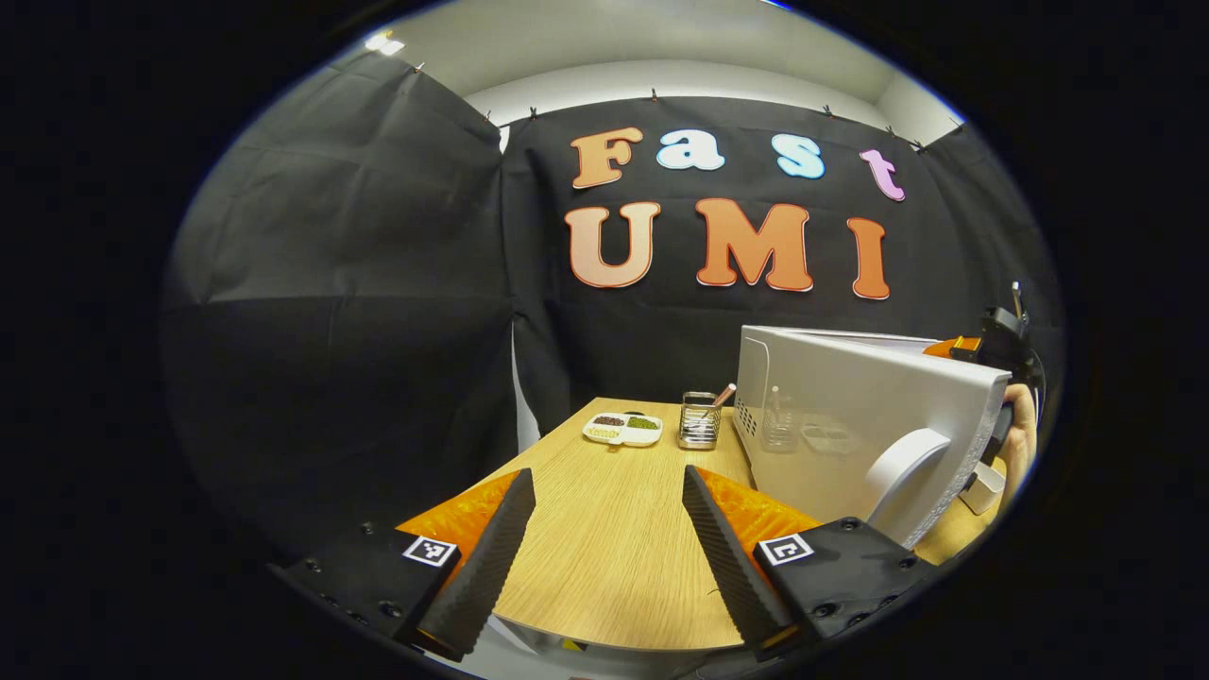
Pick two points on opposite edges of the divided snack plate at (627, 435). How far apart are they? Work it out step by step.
Real size ≈ 16.6 cm
Opposite edges: (584, 426), (661, 432)
Size in pixels = √((661 - 584)² + (432 - 426)²) = 77 px
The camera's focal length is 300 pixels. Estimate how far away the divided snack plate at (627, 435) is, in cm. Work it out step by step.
Depth = focal length · real size / size in pixels = 300 · 16.6 / 77 = 64.7 cm
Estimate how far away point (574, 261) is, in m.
0.986
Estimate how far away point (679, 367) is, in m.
0.925
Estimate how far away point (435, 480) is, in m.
0.657
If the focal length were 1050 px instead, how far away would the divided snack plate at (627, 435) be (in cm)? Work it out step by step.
Depth = focal length · real size / size in pixels = 1050 · 16.6 / 77 = 226.4 cm
